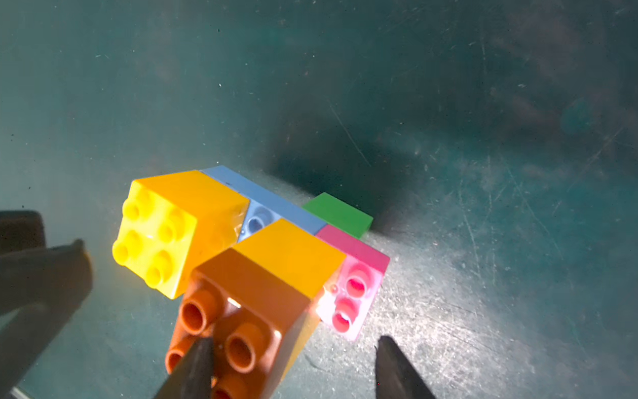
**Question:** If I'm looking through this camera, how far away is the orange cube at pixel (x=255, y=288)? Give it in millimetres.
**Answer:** 91

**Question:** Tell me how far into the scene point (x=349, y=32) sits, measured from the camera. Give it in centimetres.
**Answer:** 17.2

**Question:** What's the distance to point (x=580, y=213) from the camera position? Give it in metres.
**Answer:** 0.161

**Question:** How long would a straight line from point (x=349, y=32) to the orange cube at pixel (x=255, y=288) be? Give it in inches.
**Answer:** 5.3

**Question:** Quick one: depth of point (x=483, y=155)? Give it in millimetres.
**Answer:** 166

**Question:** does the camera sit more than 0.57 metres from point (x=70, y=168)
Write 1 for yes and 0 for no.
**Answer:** 0

